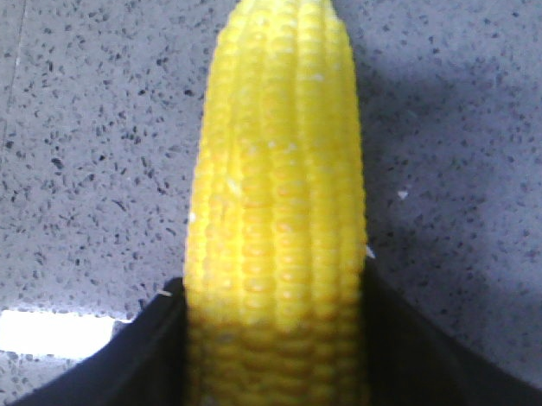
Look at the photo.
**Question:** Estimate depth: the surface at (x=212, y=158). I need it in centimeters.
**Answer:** 10.5 centimeters.

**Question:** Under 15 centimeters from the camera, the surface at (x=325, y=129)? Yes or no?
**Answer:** Yes.

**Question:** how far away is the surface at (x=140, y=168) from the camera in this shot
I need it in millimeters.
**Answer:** 141 millimeters.

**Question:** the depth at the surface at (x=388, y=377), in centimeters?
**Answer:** 8.8 centimeters.

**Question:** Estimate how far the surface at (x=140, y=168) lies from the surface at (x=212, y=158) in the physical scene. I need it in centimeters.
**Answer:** 4.6 centimeters.

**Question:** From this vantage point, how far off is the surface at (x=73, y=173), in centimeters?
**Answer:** 14.0 centimeters.

